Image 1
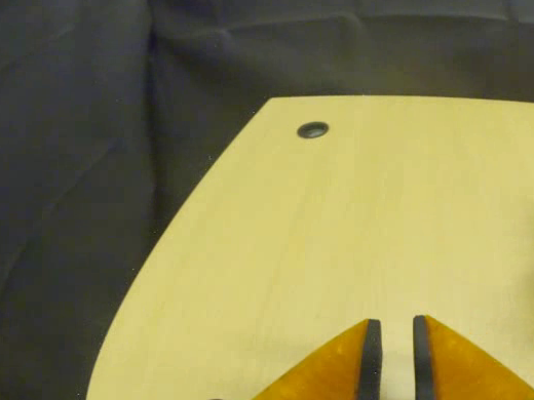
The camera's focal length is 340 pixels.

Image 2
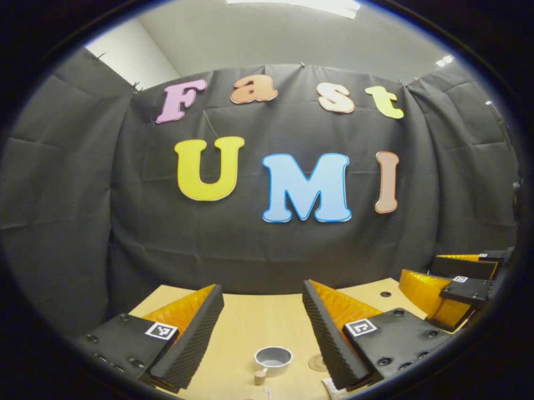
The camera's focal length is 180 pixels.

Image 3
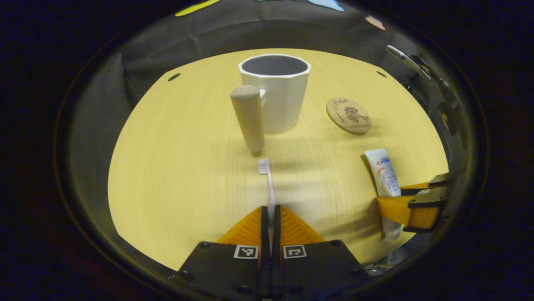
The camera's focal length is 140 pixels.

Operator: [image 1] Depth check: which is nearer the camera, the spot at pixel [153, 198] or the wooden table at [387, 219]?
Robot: The wooden table at [387, 219].
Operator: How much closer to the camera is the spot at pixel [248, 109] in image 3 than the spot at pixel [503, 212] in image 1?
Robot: 8.1 inches.
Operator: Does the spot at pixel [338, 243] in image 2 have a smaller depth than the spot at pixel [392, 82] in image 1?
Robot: No.
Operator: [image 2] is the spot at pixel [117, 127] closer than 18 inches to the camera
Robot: No.
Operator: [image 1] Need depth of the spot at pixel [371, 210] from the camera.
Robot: 14.5 inches.
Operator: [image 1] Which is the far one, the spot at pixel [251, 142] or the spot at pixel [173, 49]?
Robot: The spot at pixel [173, 49].
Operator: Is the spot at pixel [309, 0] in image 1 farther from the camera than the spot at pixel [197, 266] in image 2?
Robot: No.
